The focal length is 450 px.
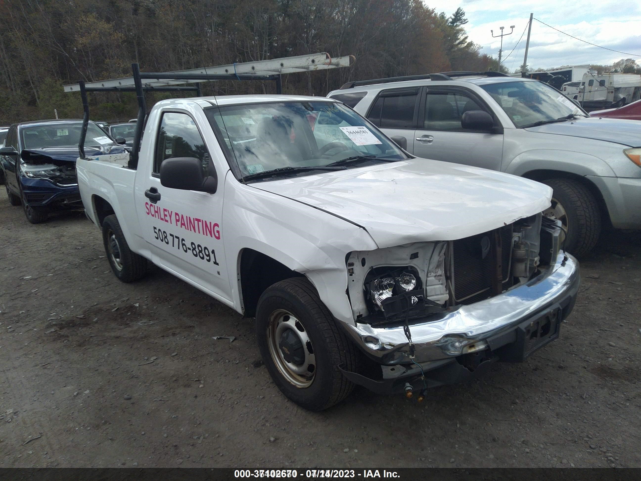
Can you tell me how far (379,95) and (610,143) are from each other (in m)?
3.12

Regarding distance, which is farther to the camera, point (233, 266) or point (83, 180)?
point (83, 180)

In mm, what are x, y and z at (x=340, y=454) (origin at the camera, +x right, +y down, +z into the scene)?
(109, 1169, 2447)

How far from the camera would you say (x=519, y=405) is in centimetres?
275

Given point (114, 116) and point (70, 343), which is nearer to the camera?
point (70, 343)

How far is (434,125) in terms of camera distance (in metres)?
5.94

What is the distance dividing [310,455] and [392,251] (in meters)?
1.20

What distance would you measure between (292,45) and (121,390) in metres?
39.1

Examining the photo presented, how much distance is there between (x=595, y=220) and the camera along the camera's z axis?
178 inches

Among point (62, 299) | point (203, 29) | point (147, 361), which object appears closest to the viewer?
point (147, 361)

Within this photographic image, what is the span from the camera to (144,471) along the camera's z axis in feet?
7.91

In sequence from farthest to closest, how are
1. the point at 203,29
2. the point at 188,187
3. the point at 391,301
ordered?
1. the point at 203,29
2. the point at 188,187
3. the point at 391,301

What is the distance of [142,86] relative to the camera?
488 centimetres

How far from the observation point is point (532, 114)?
17.8 ft

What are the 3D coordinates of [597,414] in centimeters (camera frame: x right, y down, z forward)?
(163, 103, 264)

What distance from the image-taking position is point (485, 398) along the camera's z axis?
2834 mm

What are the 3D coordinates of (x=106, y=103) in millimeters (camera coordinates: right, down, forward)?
(-16096, -10336, 33781)

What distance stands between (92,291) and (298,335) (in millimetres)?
3353

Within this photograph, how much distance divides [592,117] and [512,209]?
13.6 feet

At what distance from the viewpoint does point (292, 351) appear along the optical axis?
2691mm

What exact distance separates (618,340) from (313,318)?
2538mm

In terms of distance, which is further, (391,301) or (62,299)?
(62,299)

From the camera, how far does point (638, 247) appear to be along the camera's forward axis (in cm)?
523
